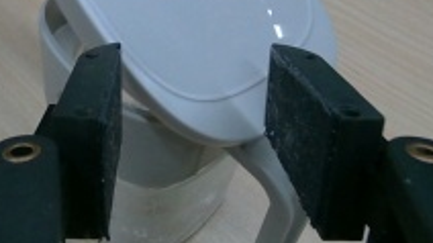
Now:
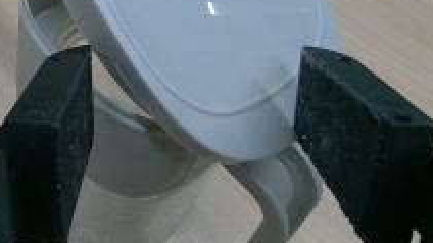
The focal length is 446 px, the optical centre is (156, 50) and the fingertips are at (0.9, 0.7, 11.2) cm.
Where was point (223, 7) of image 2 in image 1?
[205, 8]
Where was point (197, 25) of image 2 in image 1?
[180, 26]
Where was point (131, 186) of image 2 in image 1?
[147, 177]
